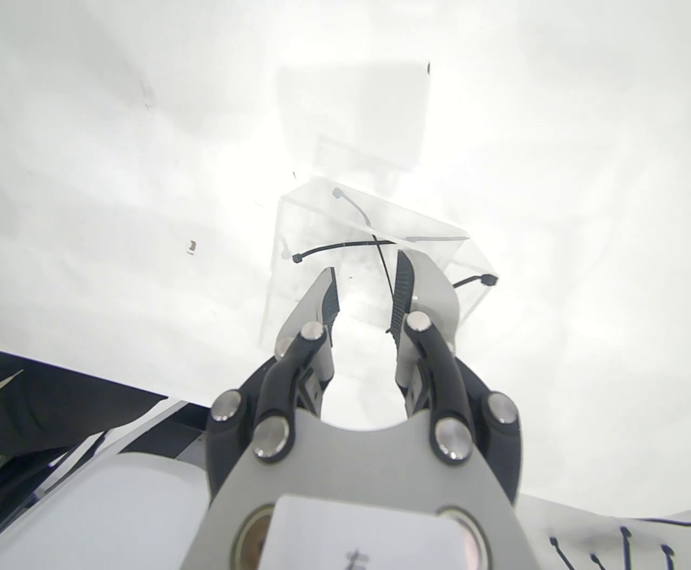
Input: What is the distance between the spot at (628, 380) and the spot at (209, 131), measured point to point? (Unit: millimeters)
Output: 313 mm
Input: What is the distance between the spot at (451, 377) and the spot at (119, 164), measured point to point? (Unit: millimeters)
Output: 198 mm
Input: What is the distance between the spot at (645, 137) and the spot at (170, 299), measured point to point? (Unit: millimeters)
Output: 295 mm
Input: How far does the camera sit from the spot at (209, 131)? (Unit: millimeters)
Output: 123 mm
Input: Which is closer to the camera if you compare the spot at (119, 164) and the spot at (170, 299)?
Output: The spot at (119, 164)
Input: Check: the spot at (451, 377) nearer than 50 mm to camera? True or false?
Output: False
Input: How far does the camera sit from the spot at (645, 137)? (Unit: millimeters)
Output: 104 mm
